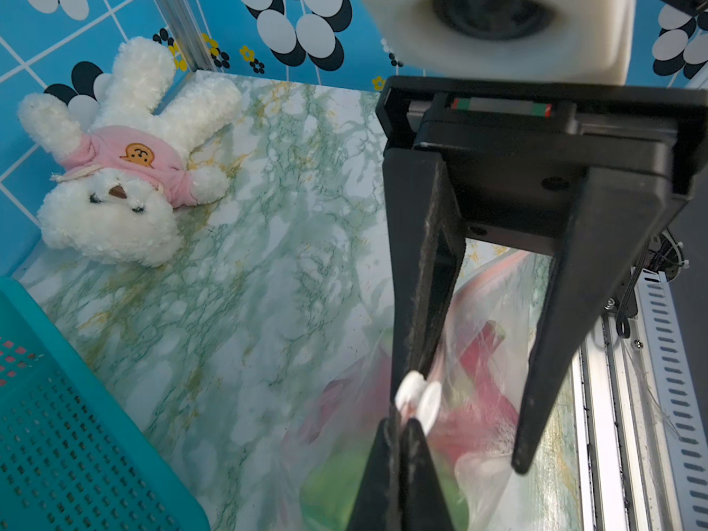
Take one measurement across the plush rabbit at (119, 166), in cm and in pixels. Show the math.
Physical size ≈ 30.1 cm
Edge pixels: (104, 261), (141, 38)
Apparent size = √((141 − 104)² + (261 − 38)²) = 226 px
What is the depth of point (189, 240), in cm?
49.4
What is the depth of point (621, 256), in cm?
9.1
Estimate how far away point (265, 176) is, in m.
0.560
